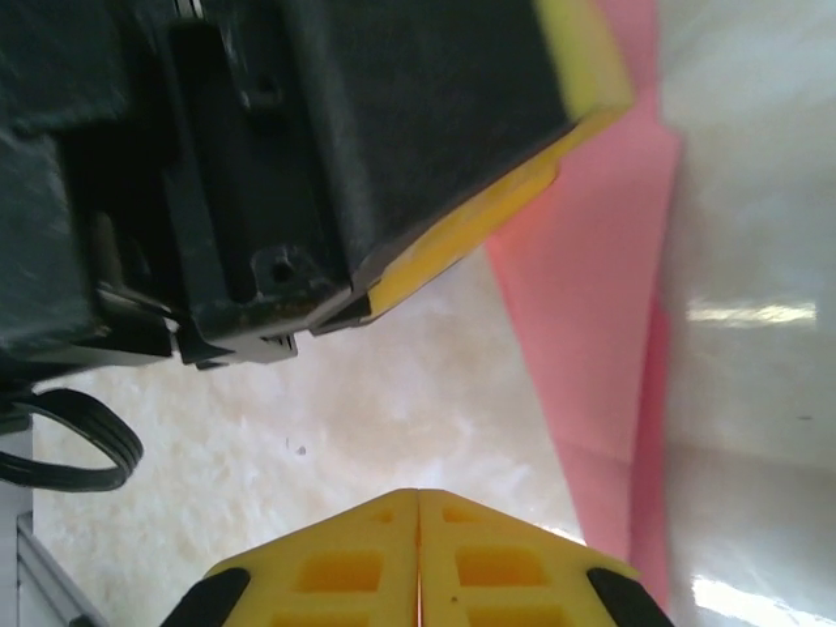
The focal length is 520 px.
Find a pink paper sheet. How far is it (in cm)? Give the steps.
Position in the image: (576, 260)
Opposite edges: (504, 297), (653, 301)
Size in pixels = sqrt((653 - 504)^2 + (301 - 297)^2) = 149 px
True size: about 4.0 cm
Depth = focal length * true size / size in pixels = 520 * 4.0 / 149 = 14.0 cm
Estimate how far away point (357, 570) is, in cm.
7.1
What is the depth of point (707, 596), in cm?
11.4
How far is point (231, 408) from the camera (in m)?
0.246
